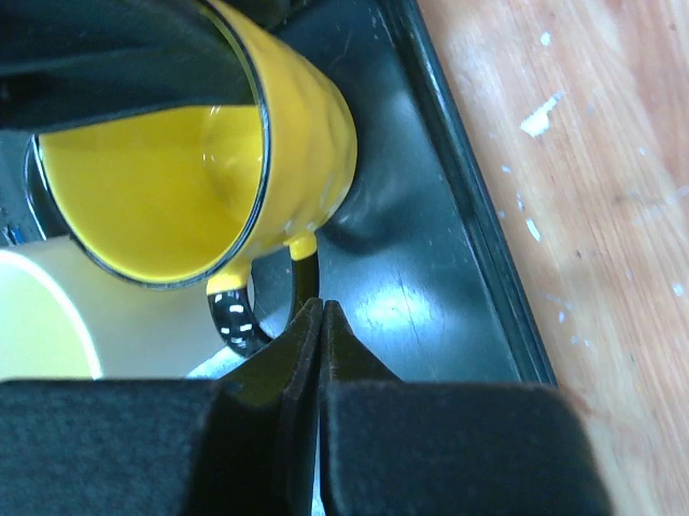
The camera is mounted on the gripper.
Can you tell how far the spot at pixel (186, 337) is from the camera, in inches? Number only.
7.1

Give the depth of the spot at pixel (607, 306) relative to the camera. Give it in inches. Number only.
6.4

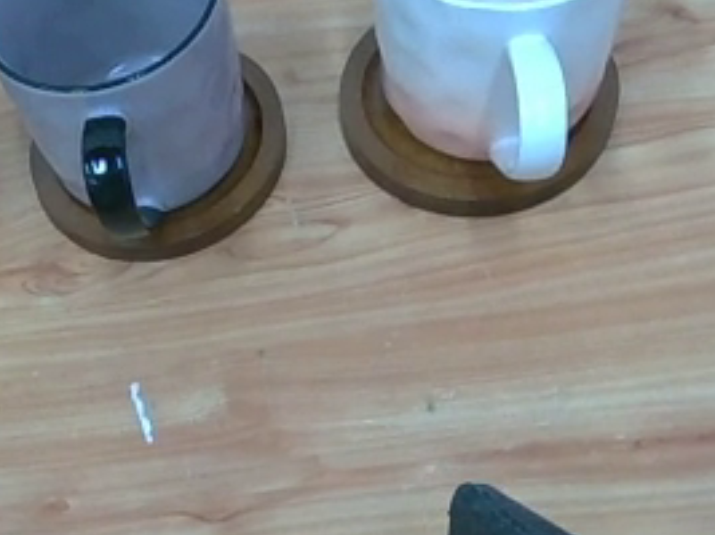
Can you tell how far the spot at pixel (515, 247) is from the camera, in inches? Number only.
16.4

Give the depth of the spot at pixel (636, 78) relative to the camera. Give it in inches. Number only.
17.9

